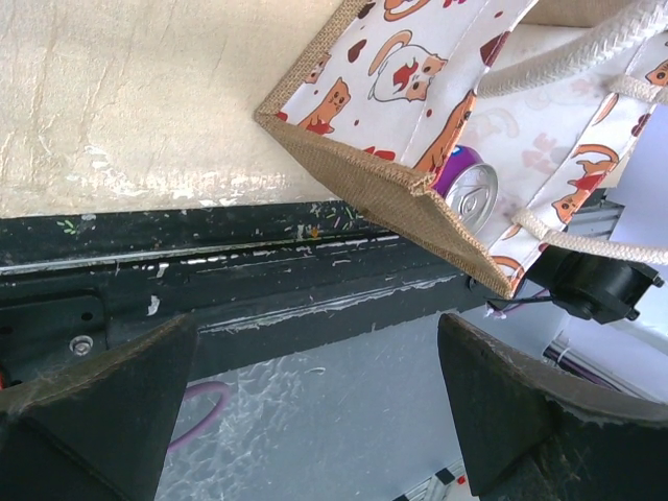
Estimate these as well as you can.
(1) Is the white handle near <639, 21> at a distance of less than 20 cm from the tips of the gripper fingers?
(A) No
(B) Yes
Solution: B
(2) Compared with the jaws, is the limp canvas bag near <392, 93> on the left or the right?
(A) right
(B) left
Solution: A
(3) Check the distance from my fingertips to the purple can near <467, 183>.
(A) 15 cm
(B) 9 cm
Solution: A
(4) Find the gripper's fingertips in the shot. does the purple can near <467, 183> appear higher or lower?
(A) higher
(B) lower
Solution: A
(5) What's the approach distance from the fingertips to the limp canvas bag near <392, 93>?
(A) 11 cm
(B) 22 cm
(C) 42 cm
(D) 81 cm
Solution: A
